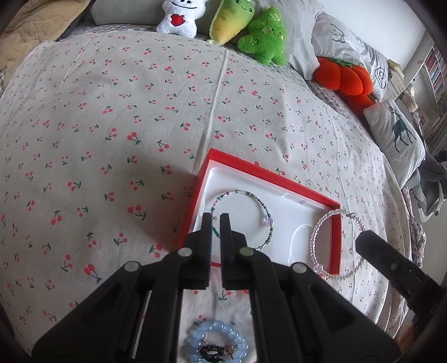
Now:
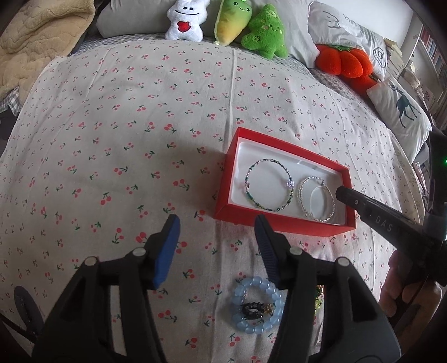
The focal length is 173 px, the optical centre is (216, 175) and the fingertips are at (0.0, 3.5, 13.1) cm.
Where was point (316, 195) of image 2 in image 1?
[299, 234]
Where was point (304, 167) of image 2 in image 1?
[286, 201]
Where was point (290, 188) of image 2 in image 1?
[267, 226]
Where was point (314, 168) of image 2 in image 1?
[300, 202]
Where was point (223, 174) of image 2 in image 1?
[189, 202]
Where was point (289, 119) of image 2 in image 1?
[278, 136]
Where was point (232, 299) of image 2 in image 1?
[189, 341]
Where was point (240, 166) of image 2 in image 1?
[207, 196]
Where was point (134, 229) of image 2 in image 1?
[83, 259]
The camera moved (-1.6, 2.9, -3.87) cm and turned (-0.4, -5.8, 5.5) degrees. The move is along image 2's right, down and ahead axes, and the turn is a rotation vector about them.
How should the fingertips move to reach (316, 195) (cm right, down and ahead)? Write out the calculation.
In image 1: (299, 234)
Lens distortion: too large to triangulate
Estimated depth: about 19.2 cm
Right of the camera: about 12.7 cm
Down from the camera: about 2.4 cm
From the fingertips = (right, down, depth) - fingertips = (12.7, 2.4, 19.2) - (0.0, 3.5, 13.1) = (12.7, -1.1, 6.1) cm
Would closing now pinch that exact spot? no
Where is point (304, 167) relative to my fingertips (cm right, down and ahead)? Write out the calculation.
In image 1: (286, 201)
Lens distortion: too large to triangulate
Estimated depth: about 20.2 cm
Right of the camera: about 11.3 cm
Down from the camera: about -1.1 cm
From the fingertips = (right, down, depth) - fingertips = (11.3, -1.1, 20.2) - (0.0, 3.5, 13.1) = (11.3, -4.6, 7.1) cm
Would closing now pinch that exact spot? no
